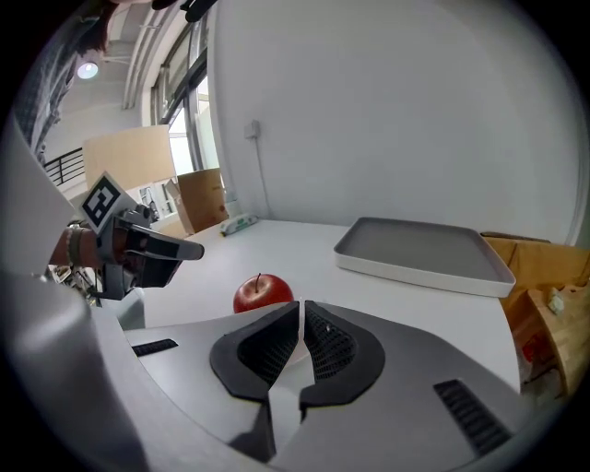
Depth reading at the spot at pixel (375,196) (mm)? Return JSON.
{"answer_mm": 519}
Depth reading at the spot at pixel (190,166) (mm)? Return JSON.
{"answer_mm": 1520}
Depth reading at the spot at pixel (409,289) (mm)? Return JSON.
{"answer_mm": 201}
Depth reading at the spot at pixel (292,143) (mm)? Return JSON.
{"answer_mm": 582}
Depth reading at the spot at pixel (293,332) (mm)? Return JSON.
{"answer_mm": 94}
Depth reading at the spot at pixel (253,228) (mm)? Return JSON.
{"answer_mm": 637}
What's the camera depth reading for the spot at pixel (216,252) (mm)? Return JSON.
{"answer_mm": 464}
